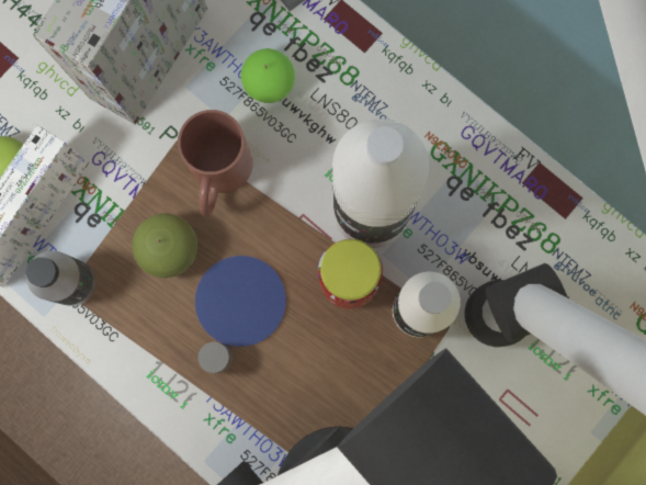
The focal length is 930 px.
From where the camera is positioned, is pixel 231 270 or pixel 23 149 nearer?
pixel 23 149

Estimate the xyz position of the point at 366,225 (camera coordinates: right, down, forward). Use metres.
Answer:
(0.043, -0.017, 0.912)

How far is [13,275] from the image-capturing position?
1067 mm

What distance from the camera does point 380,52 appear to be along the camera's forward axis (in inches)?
43.24

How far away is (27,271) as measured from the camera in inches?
37.36

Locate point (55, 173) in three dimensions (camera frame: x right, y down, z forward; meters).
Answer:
(-0.291, -0.075, 1.013)

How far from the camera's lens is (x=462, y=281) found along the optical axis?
1.058m

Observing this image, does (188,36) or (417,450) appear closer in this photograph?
(417,450)

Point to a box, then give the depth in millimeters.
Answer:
[17, 209], 980 millimeters

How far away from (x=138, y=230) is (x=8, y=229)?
0.442 feet

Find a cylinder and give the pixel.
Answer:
(215, 358)

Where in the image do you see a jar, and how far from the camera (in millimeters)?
(350, 273), 950 millimeters

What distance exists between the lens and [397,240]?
106.6 centimetres

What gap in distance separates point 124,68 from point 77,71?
0.048 metres

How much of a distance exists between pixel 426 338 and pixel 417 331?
0.320 ft

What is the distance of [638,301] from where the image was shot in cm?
105.2

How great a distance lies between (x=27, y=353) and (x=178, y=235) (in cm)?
82.1

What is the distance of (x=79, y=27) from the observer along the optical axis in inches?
35.04

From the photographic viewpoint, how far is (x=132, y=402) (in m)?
1.045

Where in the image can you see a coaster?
(240, 301)
